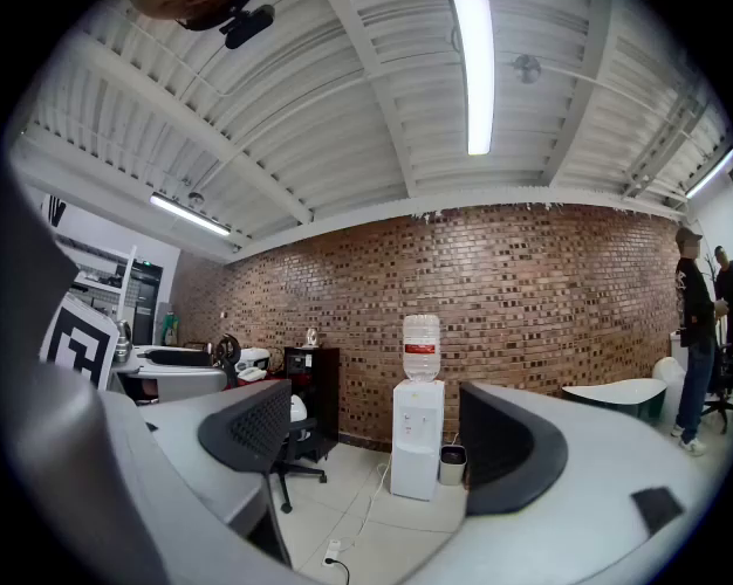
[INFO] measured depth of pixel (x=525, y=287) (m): 1.27
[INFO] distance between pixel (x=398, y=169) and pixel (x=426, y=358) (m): 1.90
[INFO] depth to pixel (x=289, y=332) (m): 2.08
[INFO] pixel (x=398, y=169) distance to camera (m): 1.72
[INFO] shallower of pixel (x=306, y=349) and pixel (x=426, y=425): pixel (x=426, y=425)
